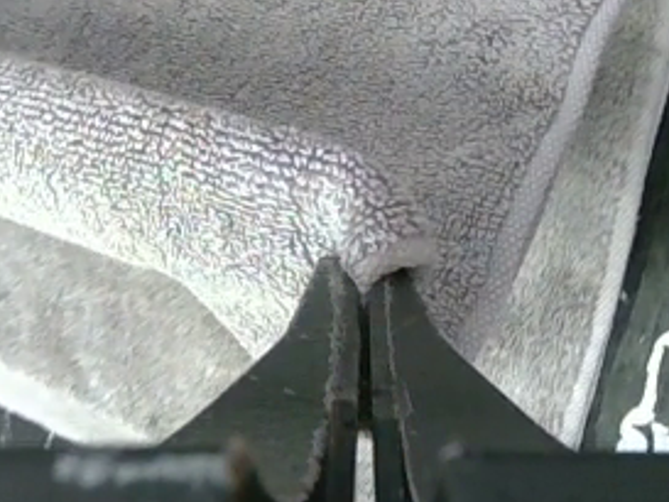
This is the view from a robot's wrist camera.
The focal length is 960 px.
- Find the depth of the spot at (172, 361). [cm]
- roughly 30.4 cm
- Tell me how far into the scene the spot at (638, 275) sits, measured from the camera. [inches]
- roughly 9.4 in
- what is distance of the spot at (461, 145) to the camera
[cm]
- roughly 17.1 cm
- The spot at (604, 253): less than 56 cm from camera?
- yes
